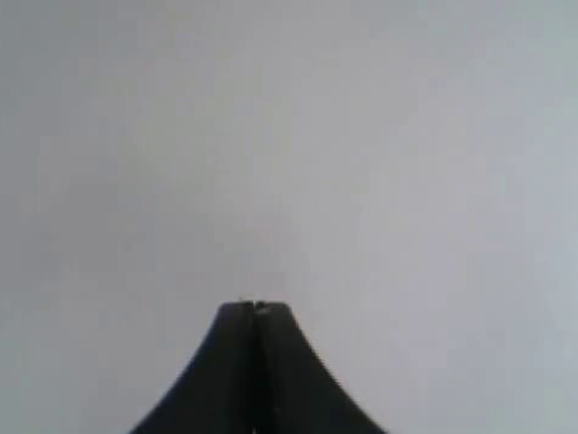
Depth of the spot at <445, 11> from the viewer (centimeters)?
Estimated at 43.7 cm.
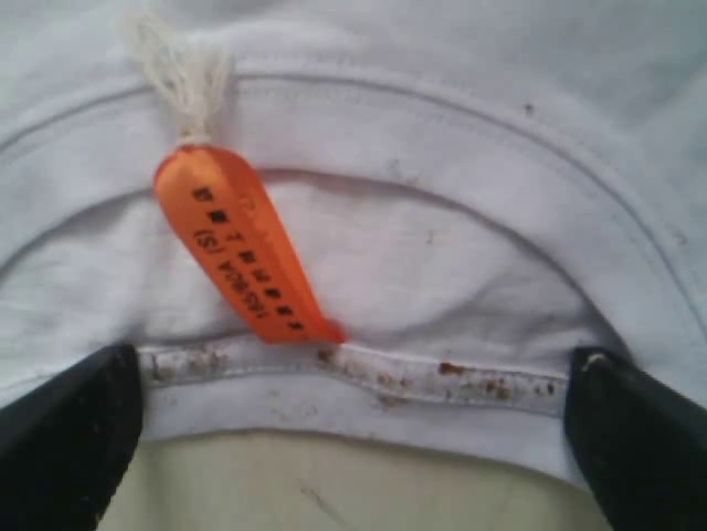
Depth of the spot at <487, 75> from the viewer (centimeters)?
Estimated at 10.3 cm.
